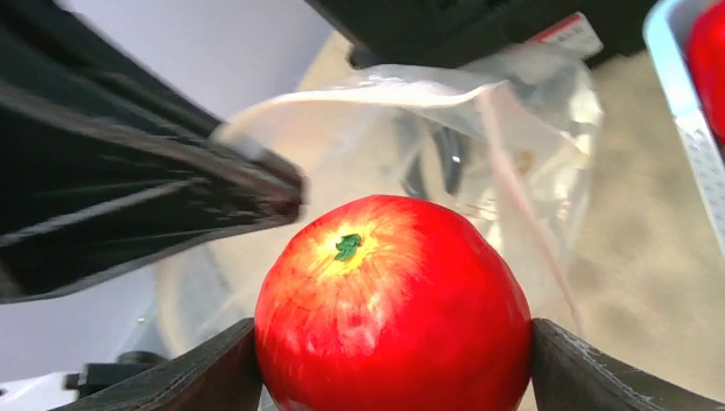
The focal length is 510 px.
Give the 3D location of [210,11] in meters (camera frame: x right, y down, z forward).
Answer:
(-0.162, -0.208, 0.557)

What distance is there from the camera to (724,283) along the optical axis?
24.4 centimetres

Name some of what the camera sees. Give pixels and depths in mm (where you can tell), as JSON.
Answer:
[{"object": "red apple", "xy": [393, 334], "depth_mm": 113}, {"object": "clear zip-top bag", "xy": [486, 153]}]

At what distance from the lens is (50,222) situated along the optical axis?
135mm

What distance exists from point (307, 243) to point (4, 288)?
0.254 feet

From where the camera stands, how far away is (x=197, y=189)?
5.70 inches

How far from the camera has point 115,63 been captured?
0.133m

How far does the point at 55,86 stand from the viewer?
0.374ft

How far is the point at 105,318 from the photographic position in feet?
2.215

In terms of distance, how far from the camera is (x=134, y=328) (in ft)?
2.279

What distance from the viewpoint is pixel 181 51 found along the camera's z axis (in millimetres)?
563

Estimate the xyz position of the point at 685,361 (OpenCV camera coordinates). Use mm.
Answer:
(166, 80, 244)

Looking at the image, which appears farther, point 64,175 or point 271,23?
point 271,23

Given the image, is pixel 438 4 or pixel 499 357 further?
pixel 438 4

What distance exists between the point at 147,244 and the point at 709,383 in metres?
0.259

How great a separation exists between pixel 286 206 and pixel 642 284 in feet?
0.716

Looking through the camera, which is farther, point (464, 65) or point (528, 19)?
point (464, 65)

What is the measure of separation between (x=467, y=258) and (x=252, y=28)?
52.8cm
